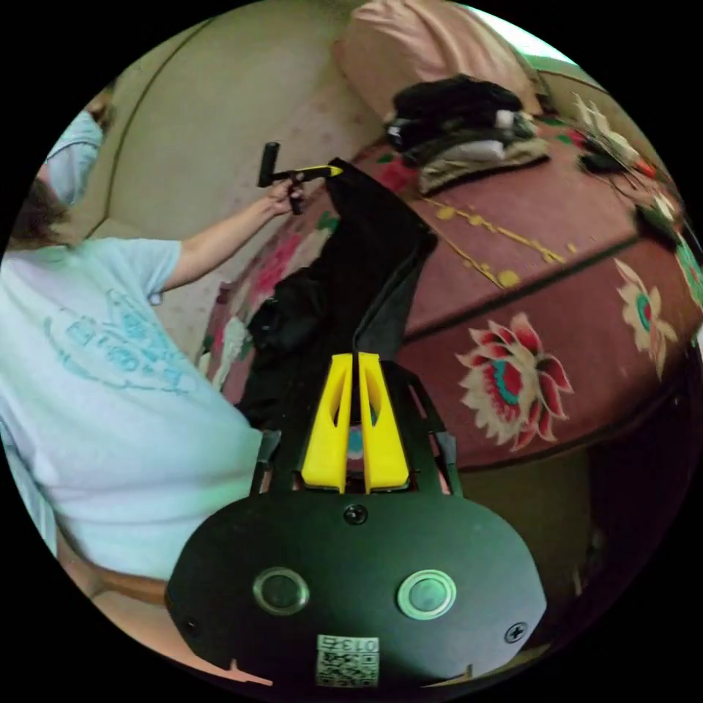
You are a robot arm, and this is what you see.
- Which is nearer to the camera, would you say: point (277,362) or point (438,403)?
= point (438,403)
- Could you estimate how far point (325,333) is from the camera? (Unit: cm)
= 56.5
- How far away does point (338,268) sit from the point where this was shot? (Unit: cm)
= 62.2
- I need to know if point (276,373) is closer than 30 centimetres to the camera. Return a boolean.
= false
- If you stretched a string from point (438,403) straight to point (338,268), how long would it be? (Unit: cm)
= 49.8
